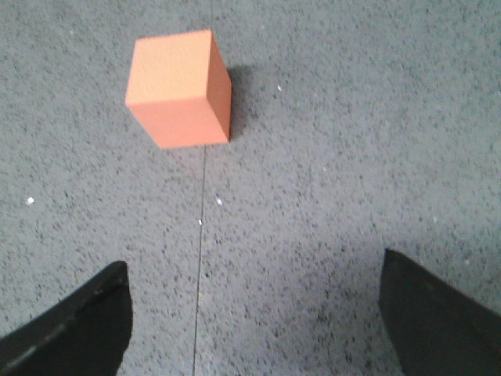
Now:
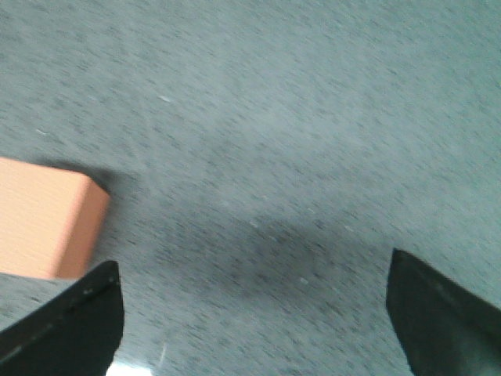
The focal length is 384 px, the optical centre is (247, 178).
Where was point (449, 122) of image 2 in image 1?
out of view
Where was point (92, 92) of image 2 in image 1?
[27, 46]
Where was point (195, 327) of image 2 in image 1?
[94, 162]
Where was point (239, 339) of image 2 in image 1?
[128, 163]
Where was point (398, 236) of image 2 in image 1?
[257, 64]
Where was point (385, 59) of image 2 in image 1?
out of view
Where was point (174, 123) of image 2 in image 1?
[79, 46]
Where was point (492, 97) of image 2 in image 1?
out of view
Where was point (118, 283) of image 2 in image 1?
on the gripper
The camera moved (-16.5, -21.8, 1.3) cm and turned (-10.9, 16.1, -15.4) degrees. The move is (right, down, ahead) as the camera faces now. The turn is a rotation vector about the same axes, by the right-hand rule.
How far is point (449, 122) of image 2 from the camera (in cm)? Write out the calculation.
In image 1: out of view, so can't triangulate
Estimated depth: about 33.8 cm
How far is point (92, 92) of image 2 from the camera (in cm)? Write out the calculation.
In image 1: (27, 46)
Lens distortion: small
With the camera's turn undone = (27, 46) rotated by (10.9, -16.1, 15.4) degrees = (-114, -184)
Parallax in y = -184 - 92 = -276 px
Pixels from centre = -184 - 178 = -362 px
Depth = (focal length * move down - pixels from centre * move ahead) / parallax = (384 * (-21.8) - (-362) * 1.3) / (-276) = (-8371.2 - (-470.6)) / (-276) = -7900.6 / (-276) = 28.6 cm
